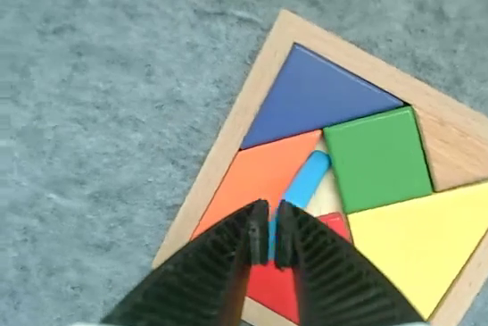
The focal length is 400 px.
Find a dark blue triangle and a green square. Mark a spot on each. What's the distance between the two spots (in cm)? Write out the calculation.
Dark blue triangle: pixel (312, 91), depth ~ 16.0 cm
Green square: pixel (378, 158), depth ~ 15.8 cm
Offset across the image ~ 3.7 cm
Depth offset = 16.0 - 15.8 = 0.2 cm
Total distance = sqrt(offset across the image**2 + depth offset**2) = sqrt(3.7**2 + 0.2**2) = 3.7 cm
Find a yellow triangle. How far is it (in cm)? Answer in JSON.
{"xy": [429, 233], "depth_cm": 16.0}
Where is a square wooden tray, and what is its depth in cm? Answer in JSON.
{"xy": [283, 26], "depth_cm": 16.0}
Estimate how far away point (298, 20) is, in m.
0.160
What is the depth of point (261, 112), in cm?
16.3
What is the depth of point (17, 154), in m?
0.180
